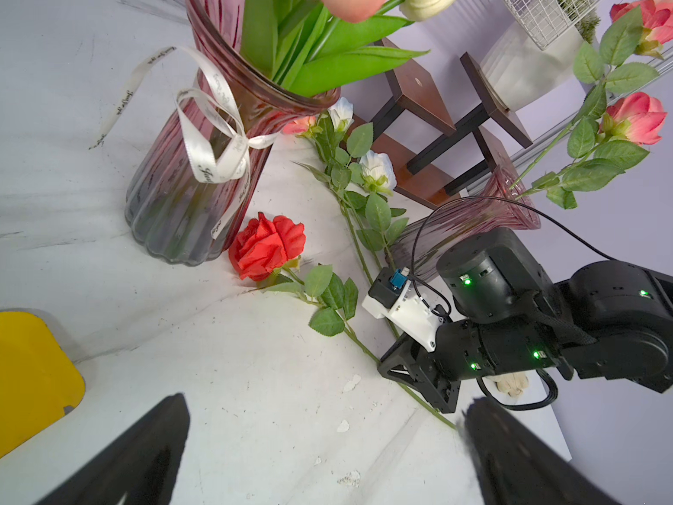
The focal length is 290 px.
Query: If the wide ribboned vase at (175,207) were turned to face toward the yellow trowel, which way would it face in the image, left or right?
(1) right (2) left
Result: (2)
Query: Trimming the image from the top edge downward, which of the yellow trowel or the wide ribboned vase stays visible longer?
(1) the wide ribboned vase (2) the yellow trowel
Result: (2)
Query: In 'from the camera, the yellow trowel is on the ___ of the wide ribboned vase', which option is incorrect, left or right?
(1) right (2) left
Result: (1)
